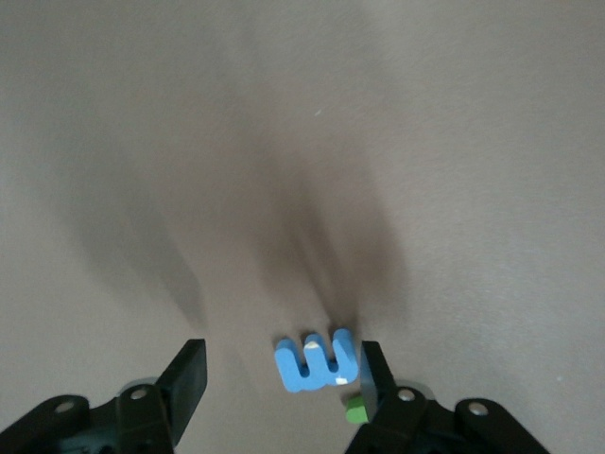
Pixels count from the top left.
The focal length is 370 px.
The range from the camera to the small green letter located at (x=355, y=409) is 0.173 m.
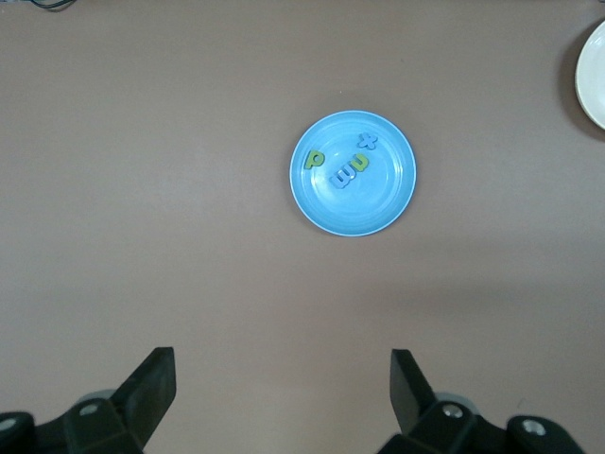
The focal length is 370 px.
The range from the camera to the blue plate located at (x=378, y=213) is 0.602 m.
